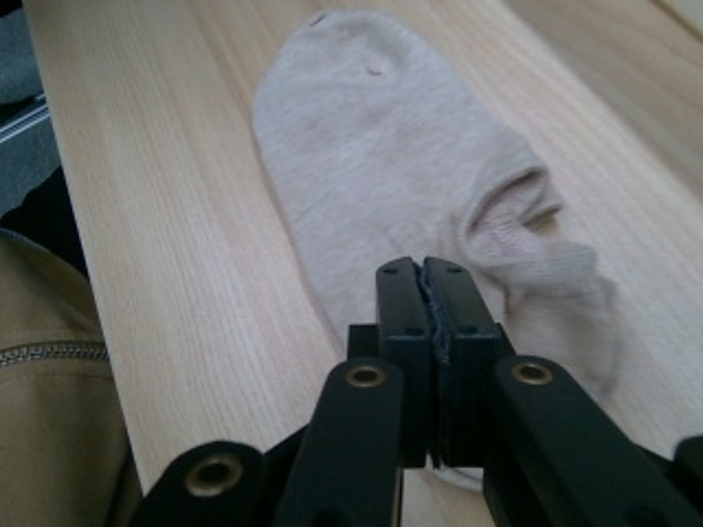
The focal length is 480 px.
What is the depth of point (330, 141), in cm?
18.7
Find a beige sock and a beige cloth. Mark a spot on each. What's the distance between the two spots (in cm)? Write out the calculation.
Beige sock: pixel (407, 178), depth ≈ 17.5 cm
Beige cloth: pixel (20, 444), depth ≈ 17.9 cm
Offset across the image ≈ 17.6 cm
Depth offset = 17.9 - 17.5 = 0.4 cm
Straight-line distance = √(offset across the image² + depth offset²) = √(17.6² + 0.4²) = 17.6 cm
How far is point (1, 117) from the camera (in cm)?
115.8
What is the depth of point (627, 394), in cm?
13.5
